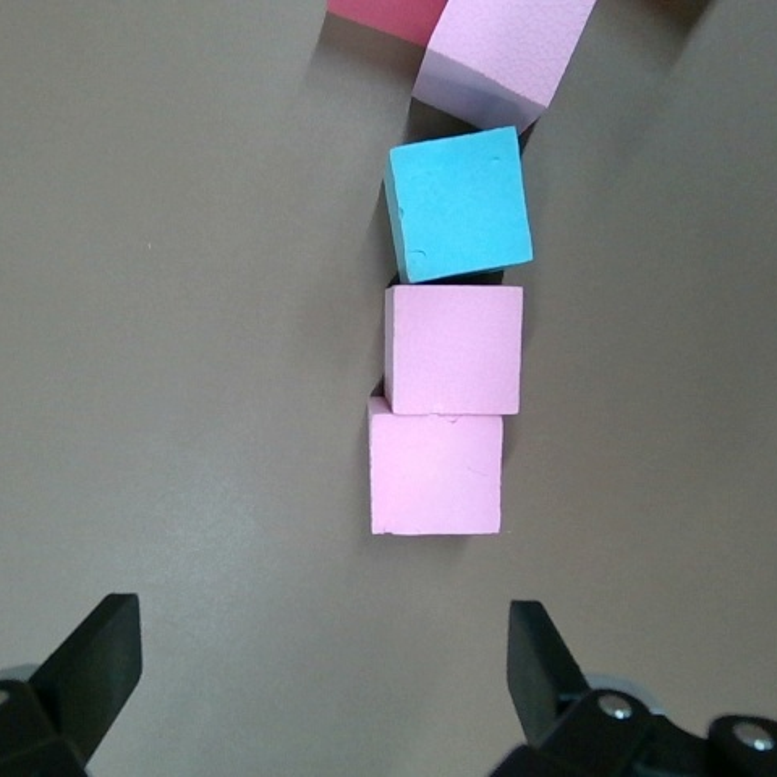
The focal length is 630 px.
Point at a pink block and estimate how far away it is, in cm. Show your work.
Position in the image: (450, 335)
Edge pixels: (386, 348), (521, 351)
Span in pixels = sqrt((521 - 386)^2 + (351 - 348)^2) = 135 px
Real span ≈ 6.3 cm
Depth = focal length * real span / span in pixels = 630 * 6.3 / 135 = 29.4 cm
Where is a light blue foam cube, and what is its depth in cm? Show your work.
Position in the image: (454, 190)
Edge pixels: (447, 138), (469, 273)
Span in pixels = sqrt((469 - 447)^2 + (273 - 138)^2) = 137 px
Real span ≈ 6.1 cm
Depth = focal length * real span / span in pixels = 630 * 6.1 / 137 = 28.1 cm
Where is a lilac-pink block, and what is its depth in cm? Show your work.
Position in the image: (436, 465)
Edge pixels: (371, 465), (500, 469)
Span in pixels = sqrt((500 - 371)^2 + (469 - 465)^2) = 129 px
Real span ≈ 6.3 cm
Depth = focal length * real span / span in pixels = 630 * 6.3 / 129 = 30.8 cm
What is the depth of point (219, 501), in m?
0.37
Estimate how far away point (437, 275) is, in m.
0.29
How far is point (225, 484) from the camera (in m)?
0.36
